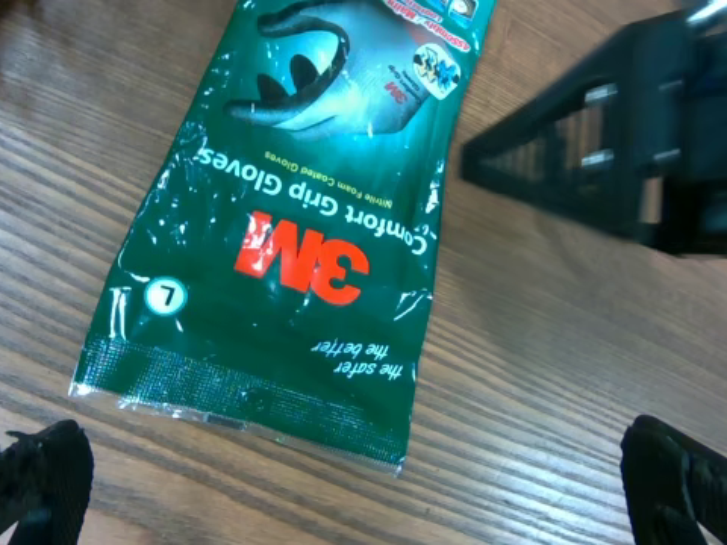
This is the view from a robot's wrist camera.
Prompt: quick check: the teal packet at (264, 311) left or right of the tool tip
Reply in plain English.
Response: The answer is left.

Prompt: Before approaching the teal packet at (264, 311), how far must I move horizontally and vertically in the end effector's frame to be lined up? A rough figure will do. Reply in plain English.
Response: The gripper should go 43 millimeters to the left and 34 millimeters down.

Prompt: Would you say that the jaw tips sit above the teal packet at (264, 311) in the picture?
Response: No.

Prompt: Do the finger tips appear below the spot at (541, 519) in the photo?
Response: No.

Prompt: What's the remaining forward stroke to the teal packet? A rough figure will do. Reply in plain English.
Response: About 110 millimeters, forward only.

